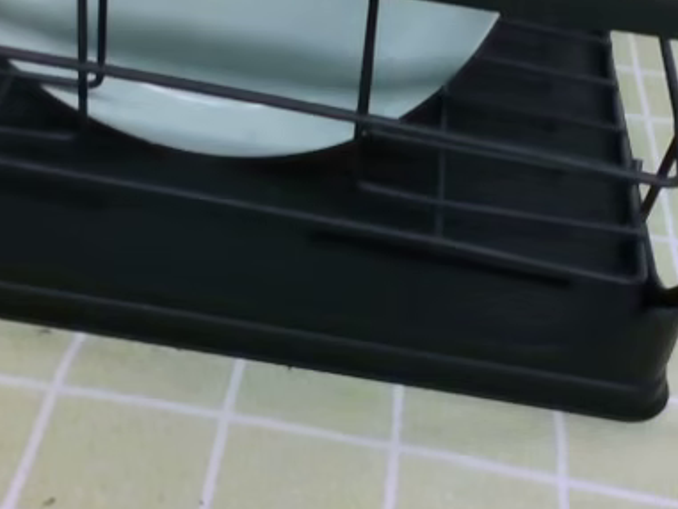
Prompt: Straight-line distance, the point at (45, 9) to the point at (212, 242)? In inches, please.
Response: Close to 3.8 inches.

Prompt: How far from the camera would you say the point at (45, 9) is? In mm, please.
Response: The point at (45, 9) sits about 354 millimetres away.

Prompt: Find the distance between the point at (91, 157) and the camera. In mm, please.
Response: It's roughly 359 millimetres from the lens.

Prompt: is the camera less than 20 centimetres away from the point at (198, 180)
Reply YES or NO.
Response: NO

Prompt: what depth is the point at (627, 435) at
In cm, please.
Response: Maybe 32.8 centimetres.

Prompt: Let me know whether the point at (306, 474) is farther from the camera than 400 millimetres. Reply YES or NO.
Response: NO

